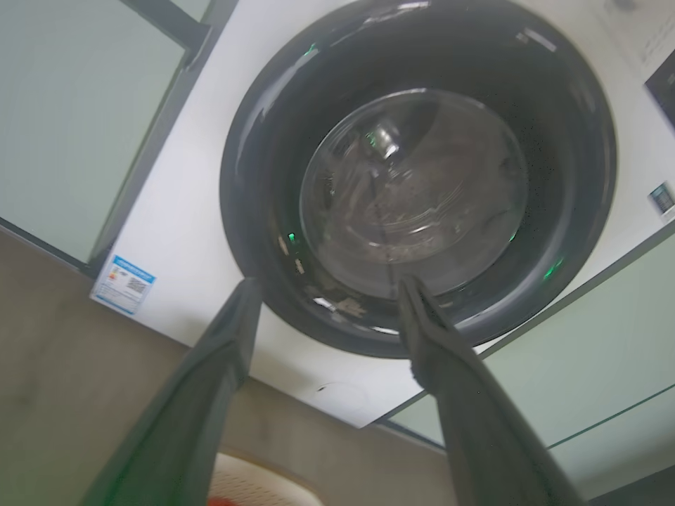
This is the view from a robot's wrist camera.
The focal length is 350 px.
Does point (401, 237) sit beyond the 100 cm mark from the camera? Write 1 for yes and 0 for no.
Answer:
0
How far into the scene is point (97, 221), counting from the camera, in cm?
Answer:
50.0 cm
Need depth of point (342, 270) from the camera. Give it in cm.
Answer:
51.5 cm
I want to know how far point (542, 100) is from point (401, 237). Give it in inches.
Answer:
9.3 in
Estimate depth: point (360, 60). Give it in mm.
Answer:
339 mm
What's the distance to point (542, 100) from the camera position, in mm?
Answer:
359 mm
